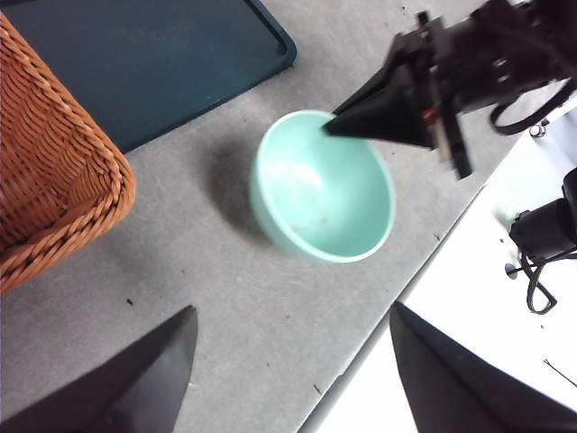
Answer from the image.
Do you need to move left to be aligned with the bowl at <323, 189>?
A) Yes
B) No
B)
find the forward offset of the bowl at <323, 189> from the fingertips along the gripper's axis
A) 10.2 in
B) 5.1 in
A)
